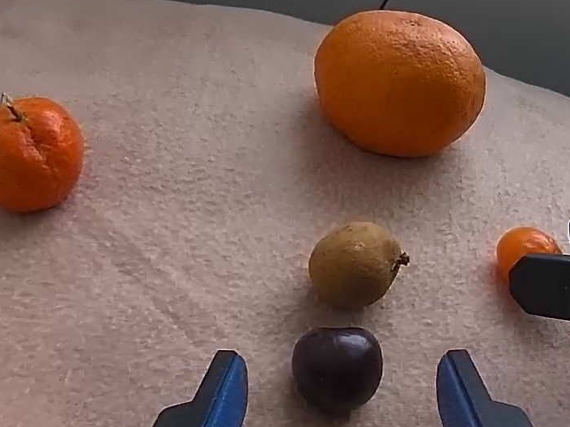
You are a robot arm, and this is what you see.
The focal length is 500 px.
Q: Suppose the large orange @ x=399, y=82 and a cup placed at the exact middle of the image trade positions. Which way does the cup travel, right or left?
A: right
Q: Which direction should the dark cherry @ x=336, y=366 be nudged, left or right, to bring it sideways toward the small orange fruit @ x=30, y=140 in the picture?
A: left
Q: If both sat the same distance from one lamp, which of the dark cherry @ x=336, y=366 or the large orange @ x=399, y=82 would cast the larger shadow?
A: the large orange
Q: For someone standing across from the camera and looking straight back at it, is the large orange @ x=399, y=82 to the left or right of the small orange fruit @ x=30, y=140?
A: left
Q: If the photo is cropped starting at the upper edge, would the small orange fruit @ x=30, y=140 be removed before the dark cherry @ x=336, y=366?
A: yes
